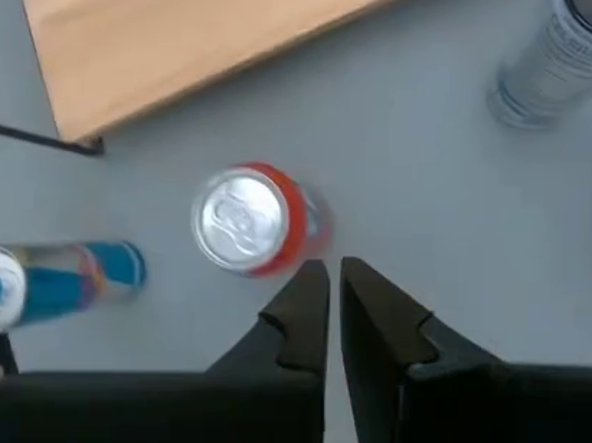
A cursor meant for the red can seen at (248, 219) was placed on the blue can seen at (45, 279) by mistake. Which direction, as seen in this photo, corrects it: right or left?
right
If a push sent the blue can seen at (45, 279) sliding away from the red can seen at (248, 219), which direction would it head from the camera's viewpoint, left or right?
left
